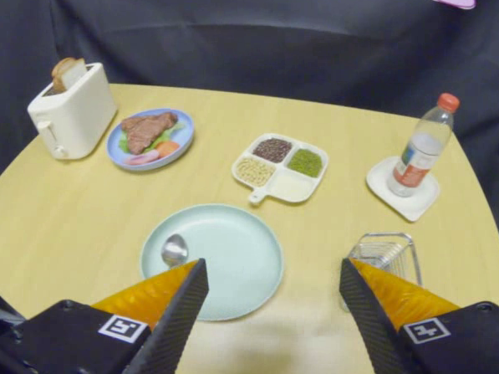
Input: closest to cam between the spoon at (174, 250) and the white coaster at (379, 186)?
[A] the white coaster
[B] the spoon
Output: [B]
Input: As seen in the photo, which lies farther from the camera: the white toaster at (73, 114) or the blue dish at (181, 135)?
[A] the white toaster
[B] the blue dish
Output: [B]
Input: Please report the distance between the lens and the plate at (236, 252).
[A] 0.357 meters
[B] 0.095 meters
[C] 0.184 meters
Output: [A]
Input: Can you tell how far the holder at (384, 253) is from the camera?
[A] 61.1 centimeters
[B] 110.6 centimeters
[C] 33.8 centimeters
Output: [C]
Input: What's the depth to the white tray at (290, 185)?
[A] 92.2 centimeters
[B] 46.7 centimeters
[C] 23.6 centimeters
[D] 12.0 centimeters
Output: [B]
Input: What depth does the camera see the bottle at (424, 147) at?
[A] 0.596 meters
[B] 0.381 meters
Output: [B]
